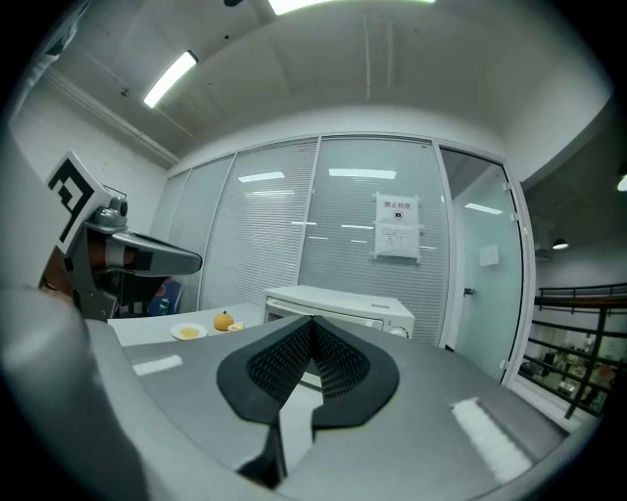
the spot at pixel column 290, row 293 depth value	17.0 inches.
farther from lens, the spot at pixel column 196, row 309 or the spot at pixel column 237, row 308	The spot at pixel column 196, row 309.
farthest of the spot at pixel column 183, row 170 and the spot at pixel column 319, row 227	The spot at pixel column 183, row 170.
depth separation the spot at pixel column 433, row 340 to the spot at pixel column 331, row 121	20.8 inches.
